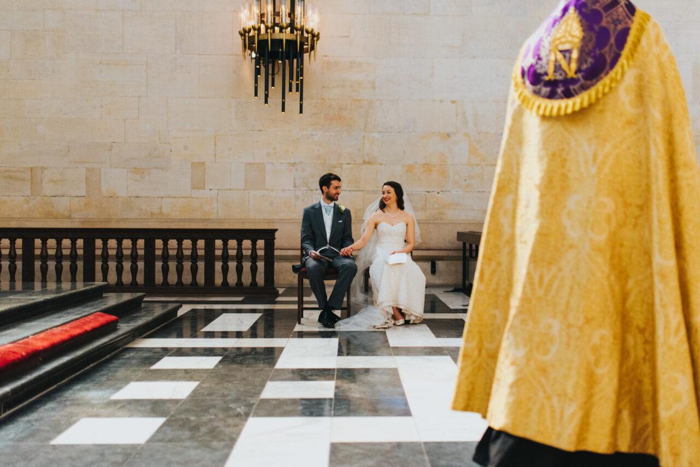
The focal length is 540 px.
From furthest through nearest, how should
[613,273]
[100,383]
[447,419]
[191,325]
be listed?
1. [191,325]
2. [100,383]
3. [447,419]
4. [613,273]

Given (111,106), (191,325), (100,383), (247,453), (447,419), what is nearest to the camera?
(247,453)

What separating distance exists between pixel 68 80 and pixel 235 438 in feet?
23.8

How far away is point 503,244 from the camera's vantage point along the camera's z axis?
175cm

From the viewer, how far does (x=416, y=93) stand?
8.00 m

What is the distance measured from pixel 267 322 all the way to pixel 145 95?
4.51 m

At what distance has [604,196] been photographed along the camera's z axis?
61.6 inches

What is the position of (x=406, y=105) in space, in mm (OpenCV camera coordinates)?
(834, -1890, 8008)

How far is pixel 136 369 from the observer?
11.5ft

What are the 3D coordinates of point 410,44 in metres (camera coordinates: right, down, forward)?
(0.90, -2.78, 7.99)

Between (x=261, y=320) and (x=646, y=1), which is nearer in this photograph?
(x=261, y=320)

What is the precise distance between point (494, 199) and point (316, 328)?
10.9 ft

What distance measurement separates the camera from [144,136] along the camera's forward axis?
7.90 m

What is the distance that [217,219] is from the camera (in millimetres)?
7949

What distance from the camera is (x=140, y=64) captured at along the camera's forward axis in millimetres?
7871

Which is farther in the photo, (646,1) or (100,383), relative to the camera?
(646,1)

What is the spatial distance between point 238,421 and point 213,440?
23 cm

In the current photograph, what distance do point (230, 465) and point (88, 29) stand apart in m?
7.66

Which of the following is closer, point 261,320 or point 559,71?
point 559,71

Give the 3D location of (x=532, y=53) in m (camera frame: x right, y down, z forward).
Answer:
(0.58, -0.57, 1.72)

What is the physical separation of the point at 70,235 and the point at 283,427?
5.57m

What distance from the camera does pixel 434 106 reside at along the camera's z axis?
26.3 ft

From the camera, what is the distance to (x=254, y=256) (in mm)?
6984
